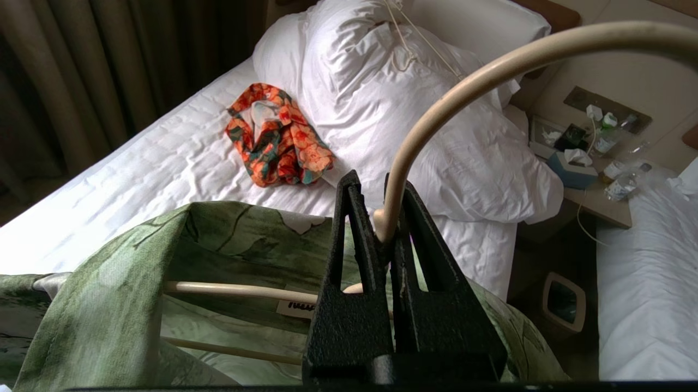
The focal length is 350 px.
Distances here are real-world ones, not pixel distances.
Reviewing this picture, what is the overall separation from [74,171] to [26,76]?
427 mm

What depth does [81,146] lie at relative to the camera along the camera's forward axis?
150.7 centimetres

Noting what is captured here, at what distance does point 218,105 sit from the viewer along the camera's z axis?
1197 millimetres

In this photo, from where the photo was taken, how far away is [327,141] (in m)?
1.048

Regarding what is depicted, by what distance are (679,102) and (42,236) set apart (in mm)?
2261

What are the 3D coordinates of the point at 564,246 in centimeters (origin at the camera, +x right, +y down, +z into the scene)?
(105.7, 24.5, 171.9)

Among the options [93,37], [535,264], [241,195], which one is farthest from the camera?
[535,264]

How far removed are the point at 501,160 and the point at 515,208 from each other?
0.500ft

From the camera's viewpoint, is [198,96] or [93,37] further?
[93,37]

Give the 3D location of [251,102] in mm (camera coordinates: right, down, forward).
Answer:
(-331, -320, 1173)

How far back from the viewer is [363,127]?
0.996 metres

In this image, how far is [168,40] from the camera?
170.2cm

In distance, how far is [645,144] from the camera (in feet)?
5.269

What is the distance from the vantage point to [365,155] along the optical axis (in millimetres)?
1001

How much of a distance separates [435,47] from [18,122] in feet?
5.155

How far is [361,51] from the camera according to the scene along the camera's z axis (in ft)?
3.176

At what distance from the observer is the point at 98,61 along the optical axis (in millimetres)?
1464

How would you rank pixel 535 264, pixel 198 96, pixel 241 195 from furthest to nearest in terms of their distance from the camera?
1. pixel 535 264
2. pixel 198 96
3. pixel 241 195

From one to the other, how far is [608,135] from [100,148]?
2.360 meters

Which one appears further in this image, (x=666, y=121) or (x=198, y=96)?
(x=666, y=121)

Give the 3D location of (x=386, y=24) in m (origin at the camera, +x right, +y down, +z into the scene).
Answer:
(0.107, -0.504, 1.015)

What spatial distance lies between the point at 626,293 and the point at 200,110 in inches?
63.45

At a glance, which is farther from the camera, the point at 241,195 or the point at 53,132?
the point at 53,132
